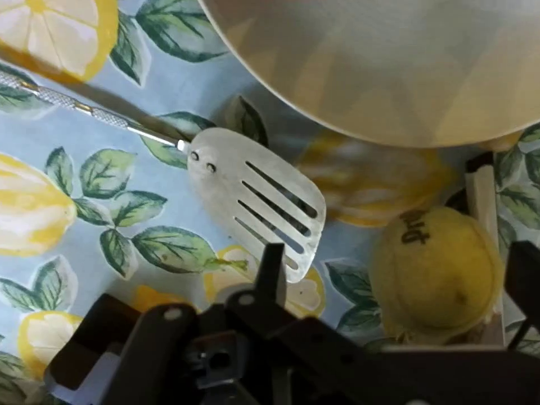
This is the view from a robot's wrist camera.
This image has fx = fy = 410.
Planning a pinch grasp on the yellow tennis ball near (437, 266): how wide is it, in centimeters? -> Close to 6.7 centimeters.
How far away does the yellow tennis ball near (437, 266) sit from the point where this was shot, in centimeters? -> I'd say 20.2 centimeters.
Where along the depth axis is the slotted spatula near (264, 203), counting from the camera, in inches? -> About 8.8 inches from the camera.
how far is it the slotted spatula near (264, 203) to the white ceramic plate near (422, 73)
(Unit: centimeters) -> Around 10.5 centimeters, point to point.
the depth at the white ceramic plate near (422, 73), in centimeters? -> Looks like 20.2 centimeters.
